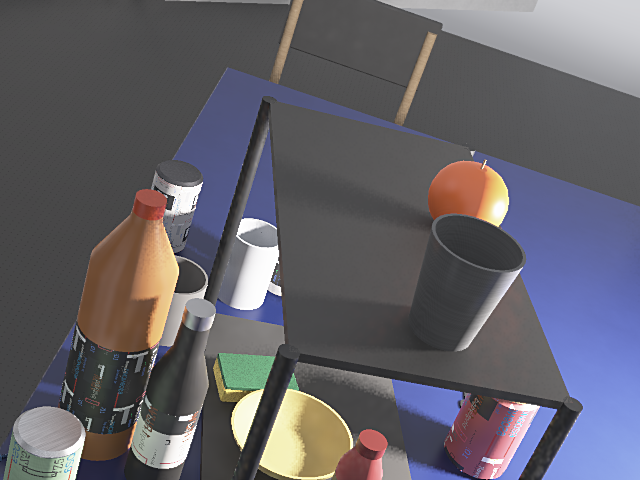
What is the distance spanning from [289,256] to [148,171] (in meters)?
2.54

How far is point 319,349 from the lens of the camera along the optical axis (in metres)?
0.83

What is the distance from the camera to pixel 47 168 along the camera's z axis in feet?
10.62

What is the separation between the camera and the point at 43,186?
123.84 inches

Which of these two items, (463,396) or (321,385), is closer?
(321,385)

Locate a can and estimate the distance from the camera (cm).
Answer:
(180,198), 140.7 cm

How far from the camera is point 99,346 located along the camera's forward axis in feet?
3.36

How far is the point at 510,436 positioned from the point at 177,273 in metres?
0.46

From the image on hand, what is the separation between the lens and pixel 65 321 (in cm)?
265.9

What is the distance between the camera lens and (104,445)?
1096 mm

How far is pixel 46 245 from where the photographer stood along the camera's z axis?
2.90 meters

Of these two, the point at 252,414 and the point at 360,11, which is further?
the point at 360,11

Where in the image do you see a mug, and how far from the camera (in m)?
(250, 265), 1.367 m

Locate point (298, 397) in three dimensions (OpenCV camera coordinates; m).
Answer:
(-0.026, 0.188, 1.229)

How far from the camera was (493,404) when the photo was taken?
3.945 ft

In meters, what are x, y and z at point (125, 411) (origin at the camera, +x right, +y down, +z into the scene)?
(-0.204, 0.180, 1.079)

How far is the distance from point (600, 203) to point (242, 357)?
1041 millimetres

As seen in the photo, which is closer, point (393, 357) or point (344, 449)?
point (393, 357)

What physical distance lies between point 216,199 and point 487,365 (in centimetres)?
82.0
